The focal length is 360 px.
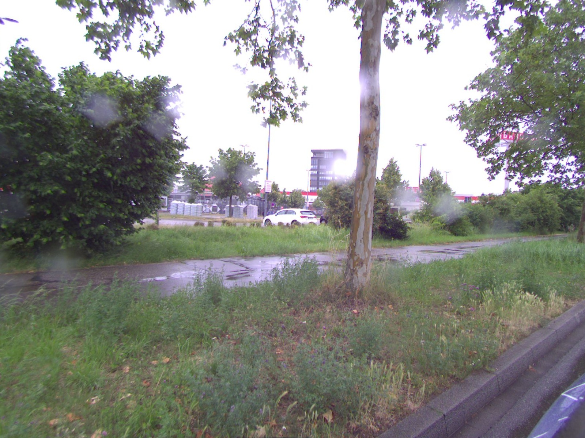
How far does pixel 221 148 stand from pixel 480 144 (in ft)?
84.4

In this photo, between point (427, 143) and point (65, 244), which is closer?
point (65, 244)

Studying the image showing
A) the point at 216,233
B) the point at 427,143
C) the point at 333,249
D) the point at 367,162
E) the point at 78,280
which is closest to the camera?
the point at 367,162

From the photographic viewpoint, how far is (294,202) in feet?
262

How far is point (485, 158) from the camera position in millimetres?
17967

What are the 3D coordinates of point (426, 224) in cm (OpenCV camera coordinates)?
(731, 30, 2013)

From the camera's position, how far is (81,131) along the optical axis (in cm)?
980

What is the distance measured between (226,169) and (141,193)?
90.1 ft

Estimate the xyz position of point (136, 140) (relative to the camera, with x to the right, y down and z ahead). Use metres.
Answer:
(-3.66, -1.77, 8.37)

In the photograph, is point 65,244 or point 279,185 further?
point 279,185

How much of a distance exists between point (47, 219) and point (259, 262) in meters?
5.00

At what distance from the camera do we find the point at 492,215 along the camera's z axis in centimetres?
2834

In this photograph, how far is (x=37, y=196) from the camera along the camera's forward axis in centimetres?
847

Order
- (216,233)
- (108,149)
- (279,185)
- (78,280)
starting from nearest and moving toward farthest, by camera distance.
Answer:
(78,280) < (108,149) < (216,233) < (279,185)

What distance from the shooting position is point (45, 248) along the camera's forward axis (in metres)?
9.54

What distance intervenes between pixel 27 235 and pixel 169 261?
10.7 feet

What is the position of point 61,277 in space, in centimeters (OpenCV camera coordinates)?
(-445, 108, 687)

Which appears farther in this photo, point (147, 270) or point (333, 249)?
point (147, 270)

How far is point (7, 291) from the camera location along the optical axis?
7.96 m

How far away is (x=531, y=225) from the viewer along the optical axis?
32.3 metres

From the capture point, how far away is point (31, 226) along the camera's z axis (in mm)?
7755

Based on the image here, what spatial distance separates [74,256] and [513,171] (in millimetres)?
16979

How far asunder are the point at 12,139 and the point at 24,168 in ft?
2.09
